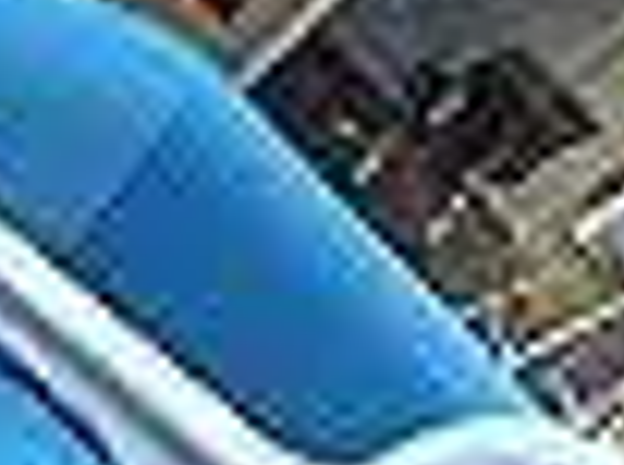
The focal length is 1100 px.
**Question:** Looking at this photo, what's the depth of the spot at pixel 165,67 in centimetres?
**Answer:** 97.9 centimeters.

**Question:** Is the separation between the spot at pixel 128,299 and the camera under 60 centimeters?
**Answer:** No.

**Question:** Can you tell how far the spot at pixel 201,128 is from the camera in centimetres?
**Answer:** 102.0 centimeters.

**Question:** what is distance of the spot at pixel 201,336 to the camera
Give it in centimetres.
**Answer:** 104.6 centimeters.

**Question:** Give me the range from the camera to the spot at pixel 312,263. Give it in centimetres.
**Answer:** 103.9 centimeters.

